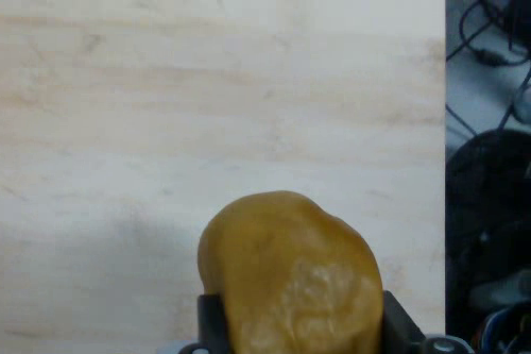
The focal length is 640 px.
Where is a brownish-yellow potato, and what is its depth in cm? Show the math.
Position in the image: (293, 273)
Edge pixels: (225, 308), (381, 308)
Span in the image = 381 - 225 = 156 px
Physical span ≈ 4.3 cm
Distance = focal length × physical span / span in the image = 640 × 4.3 / 156 = 17.6 cm
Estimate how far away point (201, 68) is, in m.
0.348
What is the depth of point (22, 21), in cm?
34.8
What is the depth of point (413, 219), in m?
0.341
